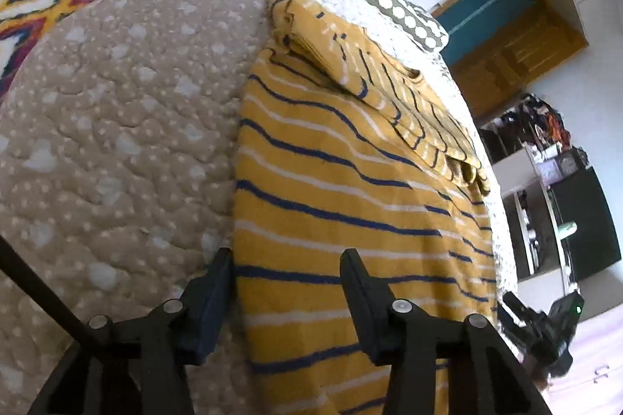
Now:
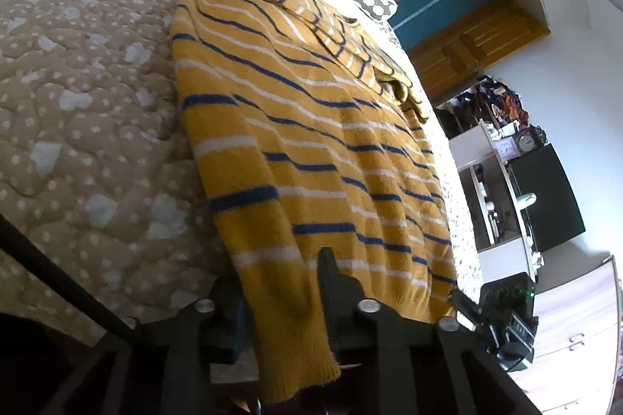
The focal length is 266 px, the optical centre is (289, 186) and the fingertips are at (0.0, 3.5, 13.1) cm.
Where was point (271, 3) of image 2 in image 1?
[350, 98]
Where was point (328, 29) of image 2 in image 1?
[409, 124]
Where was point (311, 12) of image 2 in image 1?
[392, 103]
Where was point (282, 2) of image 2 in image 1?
[362, 97]
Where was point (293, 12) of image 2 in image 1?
[374, 107]
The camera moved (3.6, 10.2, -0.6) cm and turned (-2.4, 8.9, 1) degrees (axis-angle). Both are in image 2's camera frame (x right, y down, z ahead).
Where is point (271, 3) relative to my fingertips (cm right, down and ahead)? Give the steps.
Same point in image 1: (350, 98)
Lens distortion: too large to triangulate
Depth ≈ 22.5 cm
Right of the camera ≈ -1.9 cm
Down from the camera ≈ -18.9 cm
Offset = (right, down, depth) - fingertips = (-1.9, -18.9, 22.5) - (0.0, 3.5, 13.1) = (-1.9, -22.4, 9.4) cm
Would the fingertips close on that exact spot? no
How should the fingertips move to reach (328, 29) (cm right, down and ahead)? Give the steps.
Same point in image 1: (409, 124)
Lens distortion: too large to triangulate
Depth ≈ 25.9 cm
Right of the camera ≈ 4.4 cm
Down from the camera ≈ -17.6 cm
Offset = (right, down, depth) - fingertips = (4.4, -17.6, 25.9) - (0.0, 3.5, 13.1) = (4.4, -21.1, 12.8) cm
Would the fingertips close on that exact spot? no
